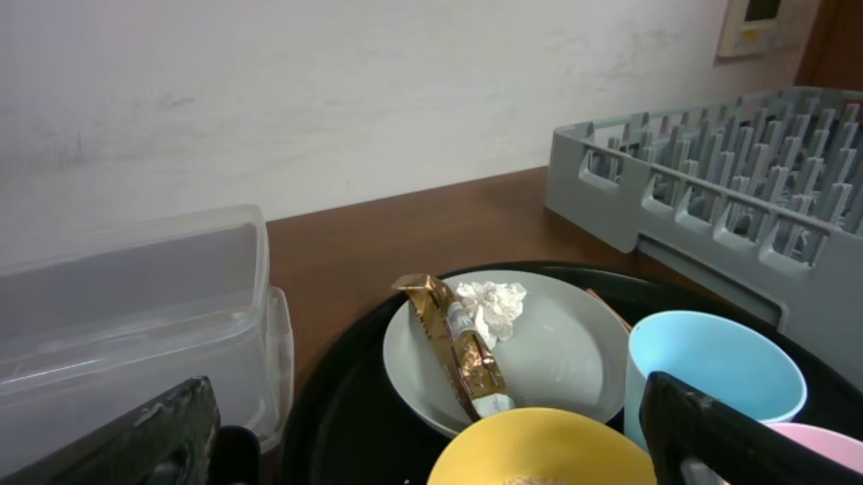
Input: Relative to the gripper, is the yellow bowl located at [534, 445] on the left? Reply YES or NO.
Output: NO
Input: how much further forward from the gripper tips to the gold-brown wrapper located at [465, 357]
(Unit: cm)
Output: 16.7 centimetres
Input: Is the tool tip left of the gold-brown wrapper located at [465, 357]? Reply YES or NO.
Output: YES
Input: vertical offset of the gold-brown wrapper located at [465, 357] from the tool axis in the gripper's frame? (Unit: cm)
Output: down 13.2 centimetres
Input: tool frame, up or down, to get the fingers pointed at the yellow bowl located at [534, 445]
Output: down
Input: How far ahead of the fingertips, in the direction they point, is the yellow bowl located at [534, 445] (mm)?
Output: 91 millimetres
